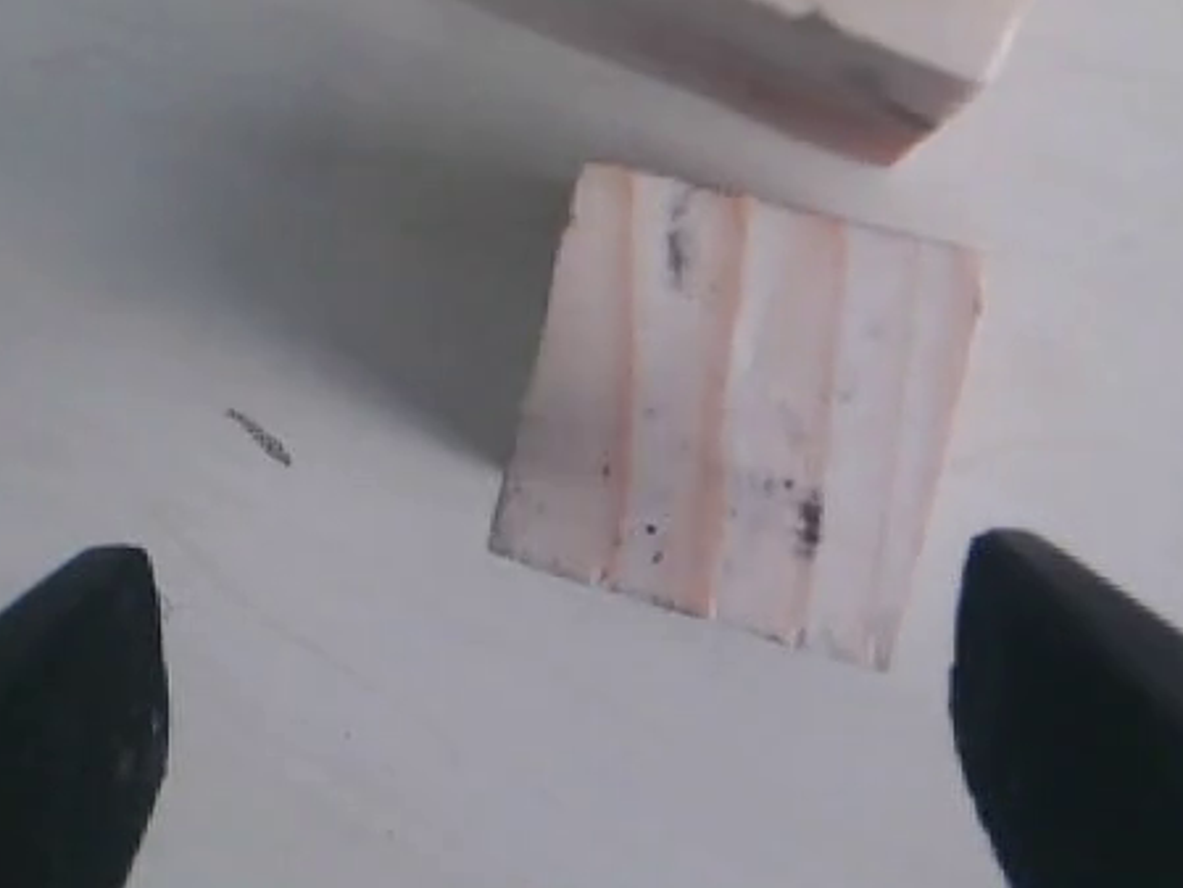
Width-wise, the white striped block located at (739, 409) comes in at 48 millimeters.
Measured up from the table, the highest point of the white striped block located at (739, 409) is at 50 millimeters.
